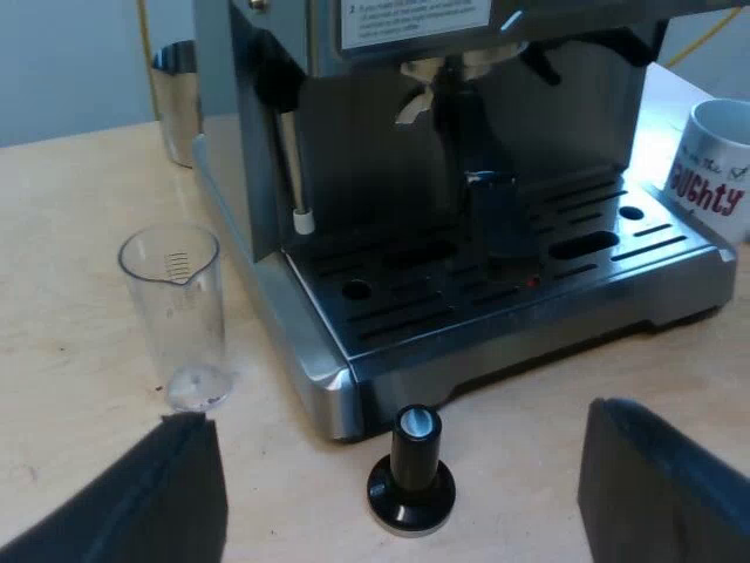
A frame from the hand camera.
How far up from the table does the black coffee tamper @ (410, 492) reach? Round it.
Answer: 3 in
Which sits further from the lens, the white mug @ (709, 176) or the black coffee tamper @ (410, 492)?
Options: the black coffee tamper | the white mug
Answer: the white mug
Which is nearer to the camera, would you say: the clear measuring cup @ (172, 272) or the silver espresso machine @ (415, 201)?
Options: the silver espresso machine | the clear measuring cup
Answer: the clear measuring cup
